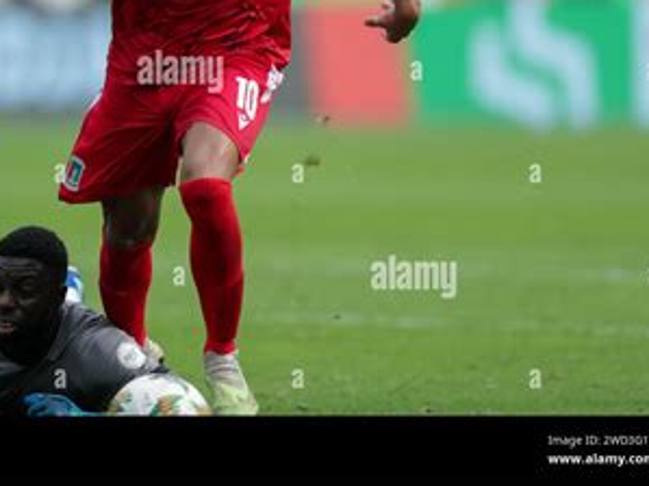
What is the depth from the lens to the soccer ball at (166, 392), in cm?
741.0
